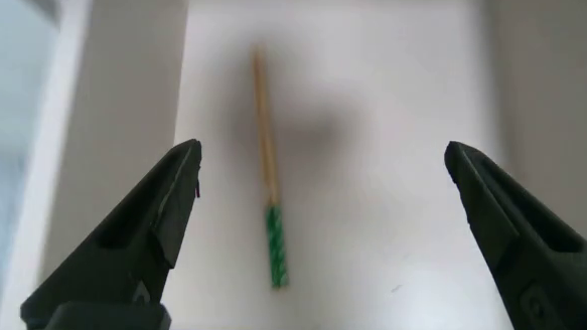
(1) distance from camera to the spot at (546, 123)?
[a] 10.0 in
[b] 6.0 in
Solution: a
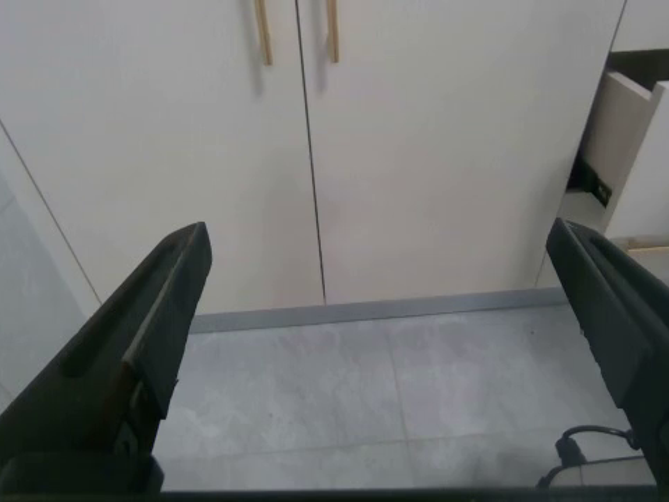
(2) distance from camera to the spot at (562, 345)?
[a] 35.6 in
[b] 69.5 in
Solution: a
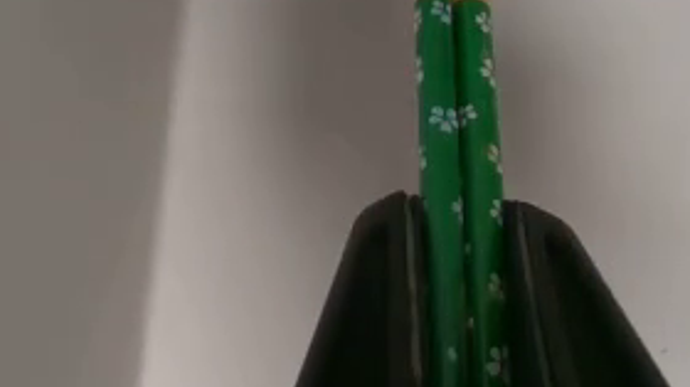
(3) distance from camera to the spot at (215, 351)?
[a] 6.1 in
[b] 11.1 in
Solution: b
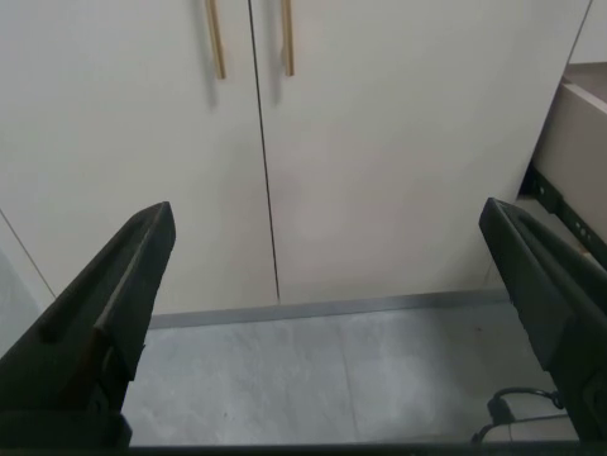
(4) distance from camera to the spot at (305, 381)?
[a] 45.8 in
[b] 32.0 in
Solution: b
